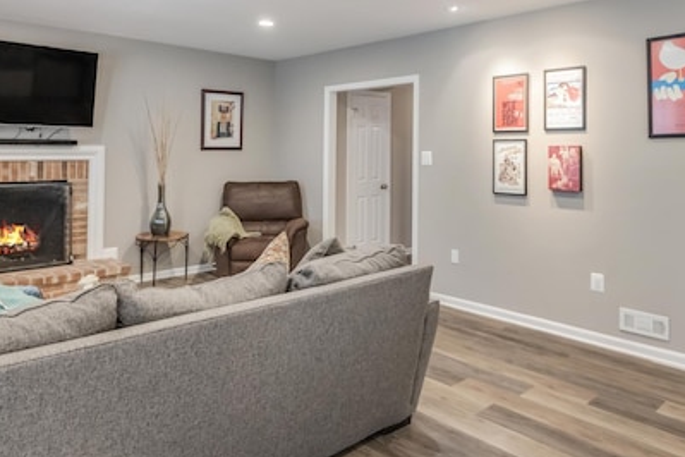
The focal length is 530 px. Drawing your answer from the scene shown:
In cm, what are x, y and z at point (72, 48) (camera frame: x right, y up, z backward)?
(-242, 163, -473)

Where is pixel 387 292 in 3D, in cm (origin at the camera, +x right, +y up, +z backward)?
(19, -26, -224)

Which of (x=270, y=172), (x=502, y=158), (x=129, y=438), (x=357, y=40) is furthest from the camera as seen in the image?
(x=270, y=172)

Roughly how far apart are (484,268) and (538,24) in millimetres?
1938

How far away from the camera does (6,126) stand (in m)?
4.55

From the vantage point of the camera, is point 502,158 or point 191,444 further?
point 502,158

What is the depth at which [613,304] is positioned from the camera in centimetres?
356

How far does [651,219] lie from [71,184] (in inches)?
186

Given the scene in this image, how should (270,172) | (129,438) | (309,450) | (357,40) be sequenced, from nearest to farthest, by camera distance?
(129,438)
(309,450)
(357,40)
(270,172)

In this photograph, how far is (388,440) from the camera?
8.18ft

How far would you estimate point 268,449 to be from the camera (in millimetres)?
2003

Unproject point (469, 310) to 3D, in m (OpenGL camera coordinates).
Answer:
(1.06, -0.66, -4.41)

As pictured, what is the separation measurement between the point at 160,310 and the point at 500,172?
9.97 ft

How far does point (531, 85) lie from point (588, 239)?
1209 mm

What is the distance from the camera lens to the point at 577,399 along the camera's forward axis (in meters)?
2.87

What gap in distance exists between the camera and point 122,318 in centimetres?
169

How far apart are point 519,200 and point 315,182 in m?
2.46

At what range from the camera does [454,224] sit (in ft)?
14.6

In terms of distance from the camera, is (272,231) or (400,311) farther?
(272,231)

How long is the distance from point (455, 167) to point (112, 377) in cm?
339

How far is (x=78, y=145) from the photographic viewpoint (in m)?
4.87

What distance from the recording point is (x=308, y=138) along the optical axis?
19.0 ft

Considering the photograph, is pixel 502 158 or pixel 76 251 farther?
pixel 76 251
